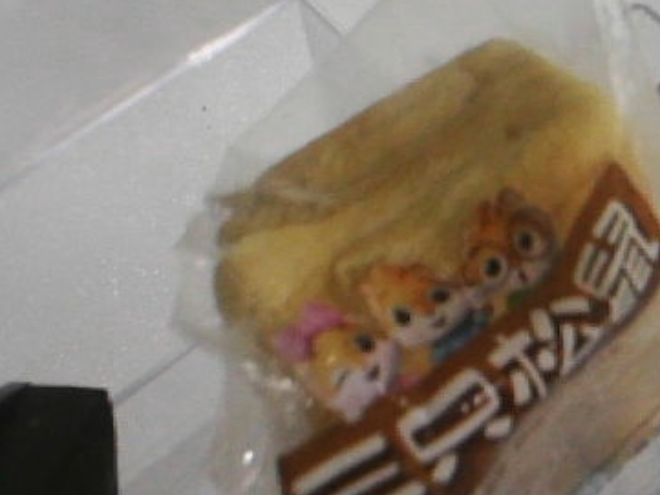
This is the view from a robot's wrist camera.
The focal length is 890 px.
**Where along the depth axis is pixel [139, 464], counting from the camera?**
29.1 cm

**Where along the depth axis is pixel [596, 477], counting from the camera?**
14.3 cm

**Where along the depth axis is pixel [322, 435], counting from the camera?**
11.6 cm

